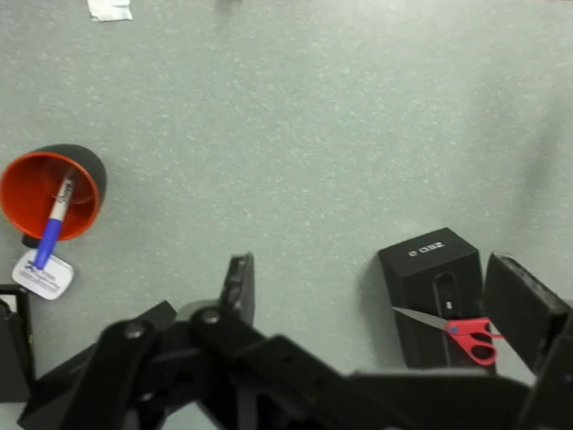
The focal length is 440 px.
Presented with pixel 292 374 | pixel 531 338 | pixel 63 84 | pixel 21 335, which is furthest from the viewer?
pixel 21 335

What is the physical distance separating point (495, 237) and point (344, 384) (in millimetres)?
594

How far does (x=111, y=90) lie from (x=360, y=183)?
0.307 metres

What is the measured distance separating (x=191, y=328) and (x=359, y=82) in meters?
0.450

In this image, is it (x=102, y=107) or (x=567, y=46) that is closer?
(x=102, y=107)

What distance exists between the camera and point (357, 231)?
1.876ft

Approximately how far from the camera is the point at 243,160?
0.518m

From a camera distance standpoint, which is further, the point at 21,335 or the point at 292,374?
the point at 21,335

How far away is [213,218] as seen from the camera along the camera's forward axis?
0.536m

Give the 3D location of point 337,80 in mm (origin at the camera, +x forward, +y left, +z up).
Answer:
(504, -58, 155)

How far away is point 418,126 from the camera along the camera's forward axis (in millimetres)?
538

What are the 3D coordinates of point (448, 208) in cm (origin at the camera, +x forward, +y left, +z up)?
(58.2, -21.4, 0.8)

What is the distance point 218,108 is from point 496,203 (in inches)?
15.23

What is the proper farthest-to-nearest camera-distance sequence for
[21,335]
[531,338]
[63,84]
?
[21,335] > [63,84] > [531,338]

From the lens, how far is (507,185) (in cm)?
58.4

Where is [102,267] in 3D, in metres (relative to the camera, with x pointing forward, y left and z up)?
(0.535, 0.225, -0.064)

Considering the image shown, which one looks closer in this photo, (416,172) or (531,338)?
(531,338)

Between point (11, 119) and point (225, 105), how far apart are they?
22.7 cm

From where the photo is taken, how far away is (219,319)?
114mm

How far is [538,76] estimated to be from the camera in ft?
1.772

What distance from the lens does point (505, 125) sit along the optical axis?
555mm

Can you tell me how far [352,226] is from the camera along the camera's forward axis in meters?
0.568

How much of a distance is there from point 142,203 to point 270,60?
222mm
